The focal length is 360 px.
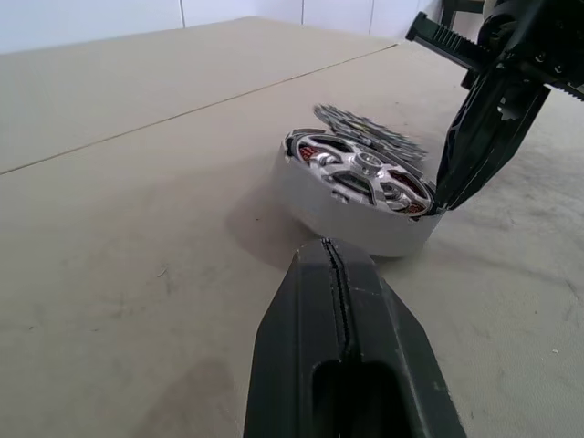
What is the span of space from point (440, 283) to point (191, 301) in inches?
4.29

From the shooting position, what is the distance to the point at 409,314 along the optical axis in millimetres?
67

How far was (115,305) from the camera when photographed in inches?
5.61

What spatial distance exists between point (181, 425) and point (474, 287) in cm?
12.9

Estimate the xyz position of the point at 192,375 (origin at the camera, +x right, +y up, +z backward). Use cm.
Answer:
(-3.3, -5.1, -12.0)

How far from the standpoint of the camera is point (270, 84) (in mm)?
396

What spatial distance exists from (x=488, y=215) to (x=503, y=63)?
84 millimetres

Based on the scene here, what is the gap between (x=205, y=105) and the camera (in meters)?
0.332

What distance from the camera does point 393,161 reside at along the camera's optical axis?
0.674 ft

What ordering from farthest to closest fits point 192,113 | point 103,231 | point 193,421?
point 192,113
point 103,231
point 193,421

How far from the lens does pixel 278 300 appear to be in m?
0.073

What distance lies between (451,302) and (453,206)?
0.050 metres

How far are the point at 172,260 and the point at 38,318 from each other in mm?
54

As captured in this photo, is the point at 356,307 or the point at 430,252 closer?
the point at 356,307

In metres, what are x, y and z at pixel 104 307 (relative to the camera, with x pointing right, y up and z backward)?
(-0.074, -0.034, -0.141)

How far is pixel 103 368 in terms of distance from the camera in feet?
0.397

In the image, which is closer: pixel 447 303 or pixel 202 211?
pixel 447 303

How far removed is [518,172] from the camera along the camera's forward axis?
0.838 ft

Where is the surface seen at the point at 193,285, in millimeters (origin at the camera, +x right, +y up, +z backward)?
(-42, -27, -154)

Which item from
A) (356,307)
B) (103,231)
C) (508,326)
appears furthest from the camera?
(103,231)

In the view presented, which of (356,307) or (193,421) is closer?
(356,307)

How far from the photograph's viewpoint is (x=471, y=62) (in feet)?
0.581
